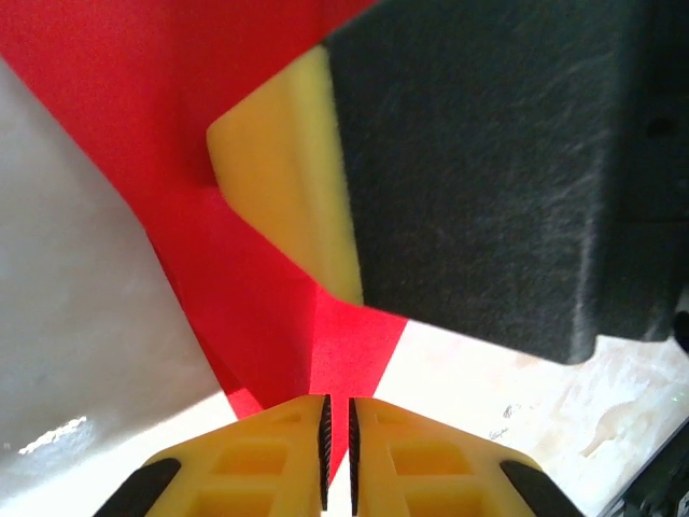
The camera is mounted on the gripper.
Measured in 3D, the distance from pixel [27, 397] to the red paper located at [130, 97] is 6.0 cm.
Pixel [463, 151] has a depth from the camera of 4.7 cm.
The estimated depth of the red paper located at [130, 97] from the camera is 7.5 cm.
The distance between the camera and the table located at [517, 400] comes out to 17.2 cm.
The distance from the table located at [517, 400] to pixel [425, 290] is 14.0 cm.
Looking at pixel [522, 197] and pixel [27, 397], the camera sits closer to pixel [522, 197].
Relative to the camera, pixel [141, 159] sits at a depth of 7.9 cm.
